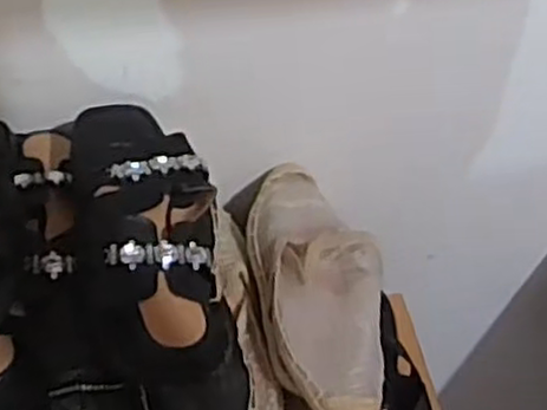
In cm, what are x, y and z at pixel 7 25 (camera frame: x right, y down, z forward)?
(-21.9, -14.7, 70.1)

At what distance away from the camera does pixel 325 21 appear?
75.6cm

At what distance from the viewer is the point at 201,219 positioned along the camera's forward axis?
693mm

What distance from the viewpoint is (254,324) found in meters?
0.728

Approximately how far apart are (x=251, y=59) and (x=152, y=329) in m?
0.285

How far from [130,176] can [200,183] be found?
2.79 inches

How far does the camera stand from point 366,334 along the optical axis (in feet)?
2.185

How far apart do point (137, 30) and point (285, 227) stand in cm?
21.3

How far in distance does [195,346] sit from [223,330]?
0.171 ft

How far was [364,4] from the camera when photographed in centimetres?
75.1

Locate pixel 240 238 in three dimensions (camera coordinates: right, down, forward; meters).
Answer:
(-0.032, 0.033, 0.806)

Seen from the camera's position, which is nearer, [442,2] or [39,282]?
[39,282]

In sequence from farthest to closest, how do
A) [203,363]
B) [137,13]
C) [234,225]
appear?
[234,225] → [137,13] → [203,363]

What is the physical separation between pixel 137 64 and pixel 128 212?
17.2 cm

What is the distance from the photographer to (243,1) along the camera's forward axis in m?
0.732

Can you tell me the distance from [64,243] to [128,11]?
20.9 cm

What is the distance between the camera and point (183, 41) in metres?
0.744

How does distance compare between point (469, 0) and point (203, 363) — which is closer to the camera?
point (203, 363)

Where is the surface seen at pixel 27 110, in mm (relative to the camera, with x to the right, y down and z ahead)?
(-218, -83, 750)

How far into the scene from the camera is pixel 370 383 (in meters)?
0.648

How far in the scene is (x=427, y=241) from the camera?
38.18 inches

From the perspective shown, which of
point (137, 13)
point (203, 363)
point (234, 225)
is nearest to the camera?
point (203, 363)
